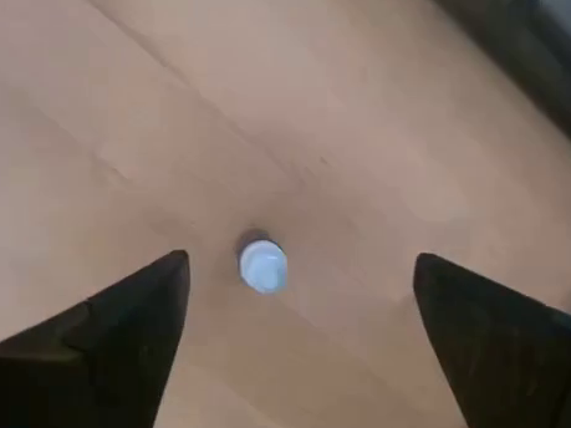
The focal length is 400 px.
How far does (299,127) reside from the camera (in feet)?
0.581

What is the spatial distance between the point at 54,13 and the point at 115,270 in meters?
0.108

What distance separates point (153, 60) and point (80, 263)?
0.091m

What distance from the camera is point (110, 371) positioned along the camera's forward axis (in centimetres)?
6.5

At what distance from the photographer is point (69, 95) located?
0.528 feet

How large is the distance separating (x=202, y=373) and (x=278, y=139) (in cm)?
11.0

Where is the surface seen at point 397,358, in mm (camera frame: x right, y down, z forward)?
(53, 68, 195)

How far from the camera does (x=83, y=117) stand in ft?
0.533

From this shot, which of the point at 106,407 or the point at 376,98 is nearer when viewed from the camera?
the point at 106,407

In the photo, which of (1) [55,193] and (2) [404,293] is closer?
(1) [55,193]

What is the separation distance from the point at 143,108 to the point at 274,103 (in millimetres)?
55

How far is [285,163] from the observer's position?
0.178 meters

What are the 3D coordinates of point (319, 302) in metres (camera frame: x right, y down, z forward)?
(0.015, 0.040, 0.186)

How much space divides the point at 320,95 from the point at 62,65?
10.8cm

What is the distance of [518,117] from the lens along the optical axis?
0.631 ft

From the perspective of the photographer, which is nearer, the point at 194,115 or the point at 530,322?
the point at 530,322

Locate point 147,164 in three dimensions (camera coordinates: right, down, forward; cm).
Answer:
(-5.8, -2.1, 16.8)

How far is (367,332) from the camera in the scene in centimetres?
19.1

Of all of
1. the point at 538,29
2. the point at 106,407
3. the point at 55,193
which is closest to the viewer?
the point at 106,407

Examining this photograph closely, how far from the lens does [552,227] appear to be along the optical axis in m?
0.201

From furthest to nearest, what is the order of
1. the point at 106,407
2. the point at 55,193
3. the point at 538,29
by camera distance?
1. the point at 538,29
2. the point at 55,193
3. the point at 106,407

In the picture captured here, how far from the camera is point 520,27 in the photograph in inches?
7.28
